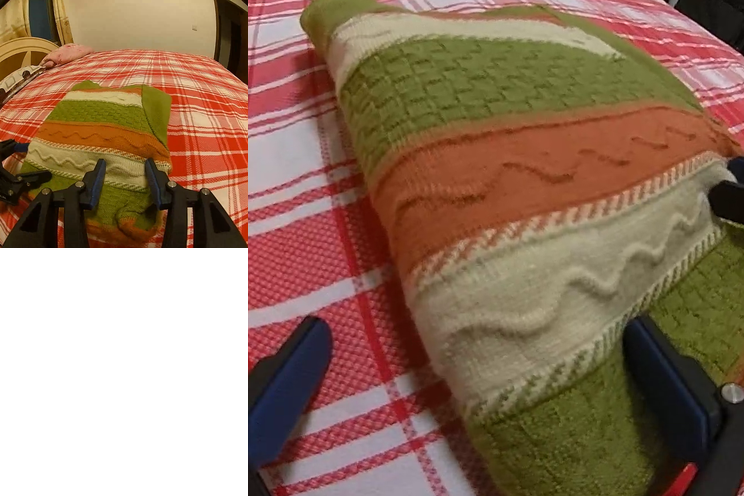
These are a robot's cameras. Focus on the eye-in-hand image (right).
Input: Judging from the image, how far is the black bag at pixel (726, 0) from the sweater at pixel (529, 185)? No need to be exact. Tell me briefly.
Output: Straight line: 2284mm.
Input: Judging from the image, how far is the surface at (429, 123) from the surface at (312, 362)? No need to be exact. Tell me briefly.
Output: Straight line: 82mm.
Input: Judging from the image, how far is the surface at (528, 37) from the surface at (524, 54)? No need to be exact. Tell me briefly.
Output: Straight line: 24mm.
Input: Judging from the image, how far is the surface at (434, 2) from the surface at (630, 326)? No need to be exact. Tell me briefly.
Output: Straight line: 323mm.
Input: Pick the nearer of the sweater at pixel (529, 185) and the black bag at pixel (726, 0). Tell me briefly.
Output: Looks like the sweater.
Input: Please report the distance between the lens and the surface at (312, 362). No need to be exact. Answer in a sentence.
Output: The depth is 90mm.
Input: Tell me the distance from the viewpoint to the surface at (429, 123). No need to be exact. Tell me briefly.
Output: Maybe 102mm.
